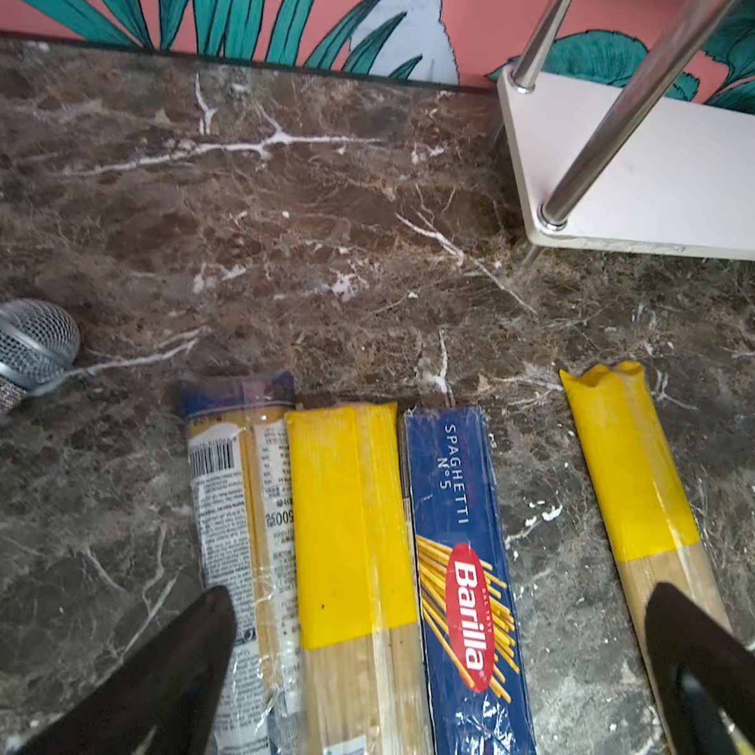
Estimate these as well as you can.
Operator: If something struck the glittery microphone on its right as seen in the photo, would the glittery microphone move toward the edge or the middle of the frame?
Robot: The edge
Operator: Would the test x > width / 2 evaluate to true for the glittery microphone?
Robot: No
